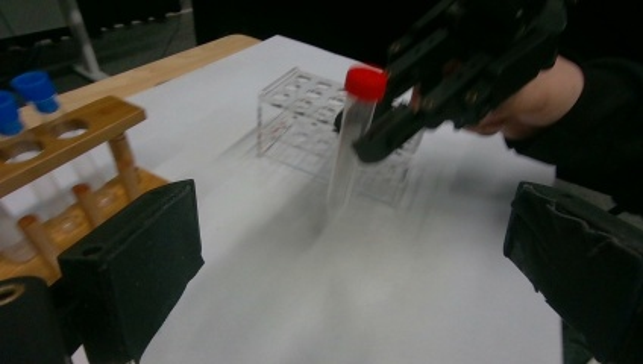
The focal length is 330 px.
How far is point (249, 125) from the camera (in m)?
0.396
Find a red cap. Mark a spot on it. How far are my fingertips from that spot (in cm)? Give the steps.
Where the fingertips would meet: pixel (349, 204), depth ≈ 11.4 cm
Red cap: pixel (364, 85), depth ≈ 16.2 cm
Forward = object depth − fingertip depth = 16.2 − 11.4 = 4.8 cm
Right of the fingertips ≈ 1.2 cm
Down from the fingertips ≈ -5.5 cm
Distance = √(forward² + right² + down²) = √(4.8² + 1.2² + (-5.5)²) = 7.4 cm
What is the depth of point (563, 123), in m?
0.233
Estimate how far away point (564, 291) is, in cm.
7.1
